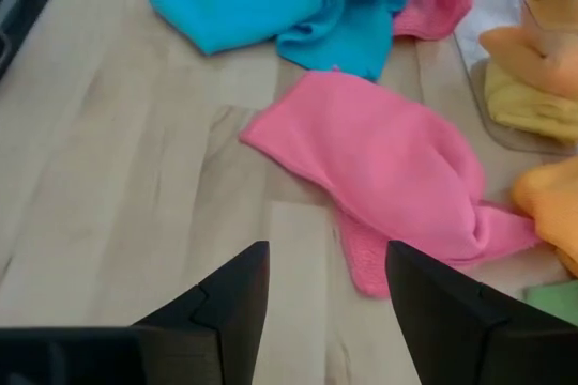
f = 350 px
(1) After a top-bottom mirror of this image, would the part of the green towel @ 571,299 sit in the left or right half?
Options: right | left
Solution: right
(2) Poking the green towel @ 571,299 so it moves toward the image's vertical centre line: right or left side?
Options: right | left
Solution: right
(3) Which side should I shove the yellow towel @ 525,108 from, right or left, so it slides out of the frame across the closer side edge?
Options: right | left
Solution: left
